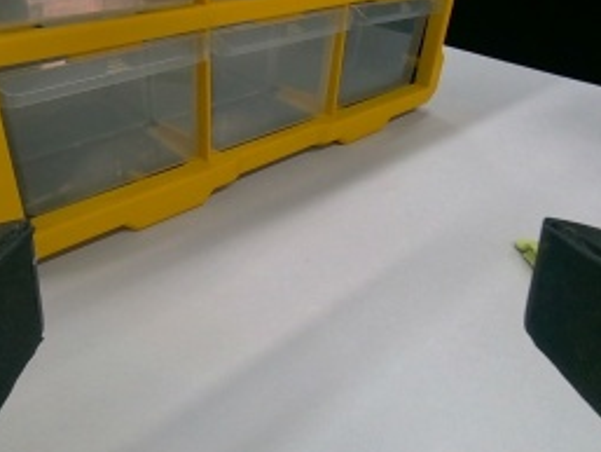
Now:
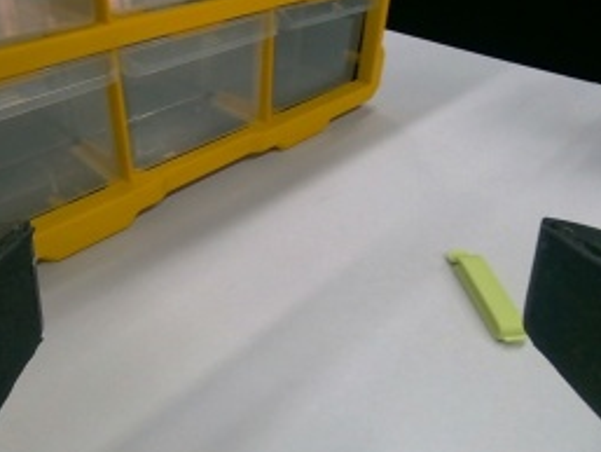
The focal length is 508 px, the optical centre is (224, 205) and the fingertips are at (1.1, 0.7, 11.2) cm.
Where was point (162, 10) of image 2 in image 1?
out of view
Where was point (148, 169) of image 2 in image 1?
[224, 150]
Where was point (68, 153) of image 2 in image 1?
[145, 134]
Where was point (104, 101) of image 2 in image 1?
[192, 79]
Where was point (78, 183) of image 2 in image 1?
[156, 160]
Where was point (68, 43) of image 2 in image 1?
[171, 19]
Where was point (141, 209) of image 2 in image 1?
[215, 188]
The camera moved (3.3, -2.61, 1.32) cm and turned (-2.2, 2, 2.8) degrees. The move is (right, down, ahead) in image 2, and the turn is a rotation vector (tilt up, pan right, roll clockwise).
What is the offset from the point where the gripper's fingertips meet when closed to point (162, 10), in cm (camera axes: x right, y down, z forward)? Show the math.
Match in image 1: out of view, so can't triangulate
Estimated depth ≈ 27.6 cm
Right of the camera = (x − centre x) × depth / focal length = (162 − 224) × 27.6 / 508 = -3.4 cm
Down from the camera = (y − centre y) × depth / focal length = (10 − 205) × 27.6 / 508 = -10.6 cm
From the fingertips = (right, down, depth) − fingertips = (-3.4, -10.6, 27.6) − (1.1, 0.7, 11.2) = (-4.5, -11.3, 16.4) cm
If I closed now, would that point be between the fingertips? no
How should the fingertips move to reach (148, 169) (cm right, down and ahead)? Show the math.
Match in image 1: (224, 150)
Lens distortion: small
Corrected for the turn = (224, 150) rotated by (2.2, -2, -2.8) degrees = (203, 131)
Shift in x = 203 − 148 = 55 px
Pixels from centre = 203 − 224 = -21 px
Depth = (focal length × move right − pixels from centre × move ahead) / shift = (508 × 3.3 − (-21) × 1.32) / 55 = (1676.4 − (-27.72)) / 55 = 1704.12 / 55 = 31.0 cm
Right of the camera = (x − centre x) × depth / focal length = (148 − 224) × 31.0 / 508 = -4.6 cm
Down from the camera = (y − centre y) × depth / focal length = (169 − 205) × 31.0 / 508 = -2.2 cm
From the fingertips = (right, down, depth) − fingertips = (-4.6, -2.2, 31.0) − (1.1, 0.7, 11.2) = (-5.7, -2.9, 19.8) cm
If I closed now, would that point be between the fingertips? no
